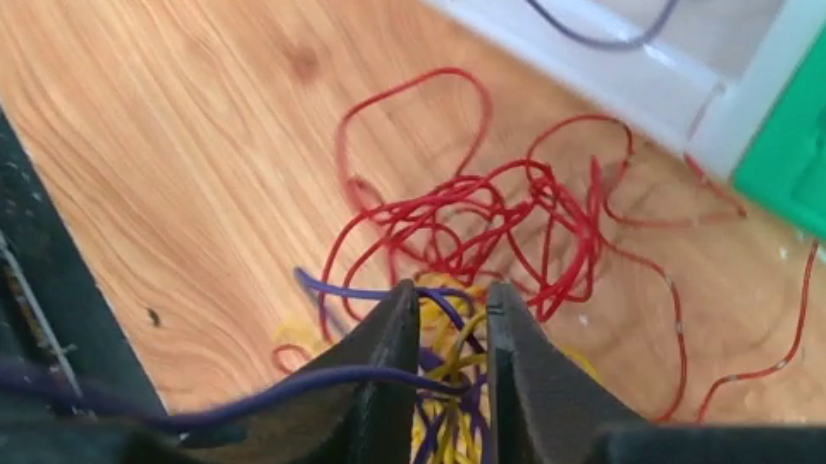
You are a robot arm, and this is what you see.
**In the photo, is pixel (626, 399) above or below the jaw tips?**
In the photo, pixel (626, 399) is below the jaw tips.

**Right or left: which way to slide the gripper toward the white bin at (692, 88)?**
Right, judging by the image.

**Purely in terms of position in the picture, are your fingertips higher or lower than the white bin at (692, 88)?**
In the picture, the fingertips appear lower than the white bin at (692, 88).

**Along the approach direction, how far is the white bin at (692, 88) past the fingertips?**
The white bin at (692, 88) is 7.8 cm ahead.

